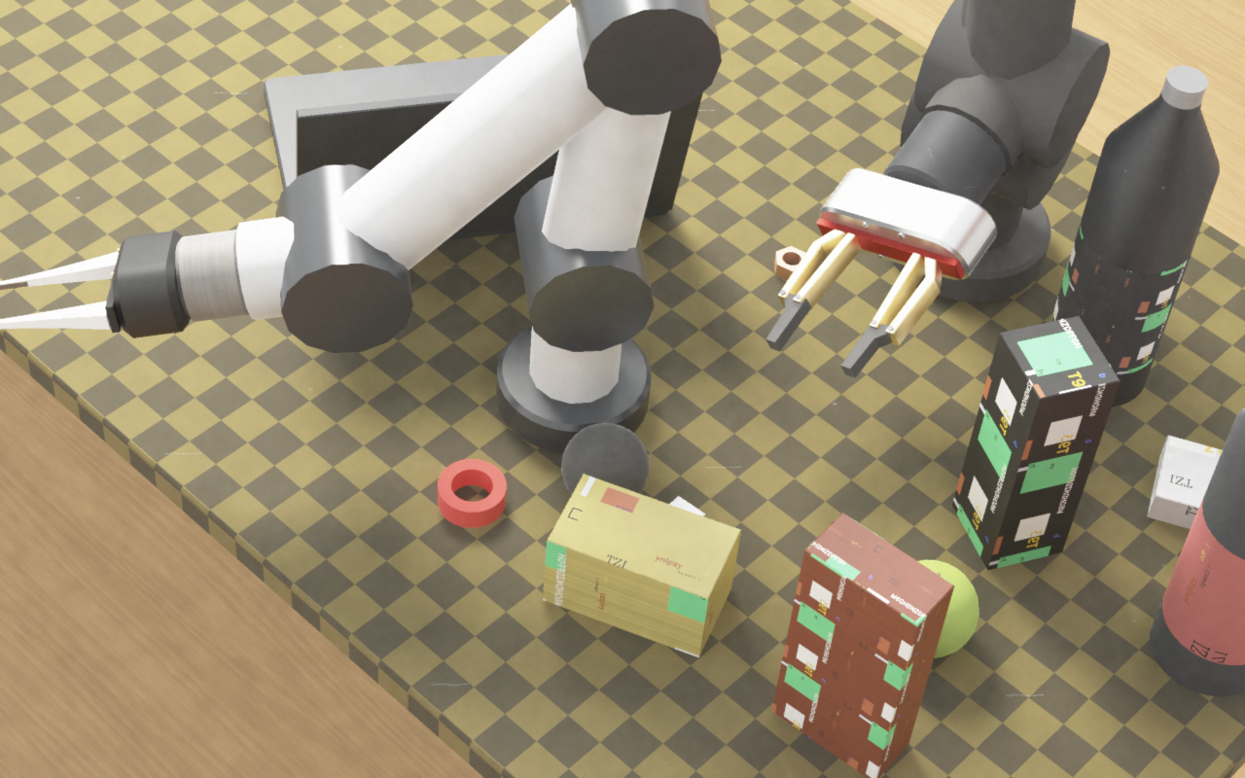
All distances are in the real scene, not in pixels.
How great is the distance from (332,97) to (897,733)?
80.2cm

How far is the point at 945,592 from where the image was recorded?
151.6 centimetres

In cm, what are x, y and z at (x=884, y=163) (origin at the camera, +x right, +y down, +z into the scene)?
(23.3, -20.0, 206.9)

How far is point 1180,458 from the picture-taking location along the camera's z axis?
1.82 metres

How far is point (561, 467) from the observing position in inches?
69.60

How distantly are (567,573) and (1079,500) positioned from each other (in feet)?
1.27

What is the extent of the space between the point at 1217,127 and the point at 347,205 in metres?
1.85

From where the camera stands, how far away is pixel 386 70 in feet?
6.85

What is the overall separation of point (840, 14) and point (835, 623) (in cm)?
82.8

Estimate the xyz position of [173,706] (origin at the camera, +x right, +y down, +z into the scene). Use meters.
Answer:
(-0.470, 0.333, 2.444)

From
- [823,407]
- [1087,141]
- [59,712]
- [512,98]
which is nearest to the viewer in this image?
[512,98]

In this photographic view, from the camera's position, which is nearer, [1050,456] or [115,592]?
[1050,456]

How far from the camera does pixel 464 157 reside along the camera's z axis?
1.60 m

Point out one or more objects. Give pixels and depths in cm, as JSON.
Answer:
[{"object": "bottle", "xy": [1141, 228], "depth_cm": 174.3}]

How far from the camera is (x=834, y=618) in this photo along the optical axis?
1.55 m

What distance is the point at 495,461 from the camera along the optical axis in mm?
1810

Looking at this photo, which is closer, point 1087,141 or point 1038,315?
point 1038,315

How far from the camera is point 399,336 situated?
6.202 feet
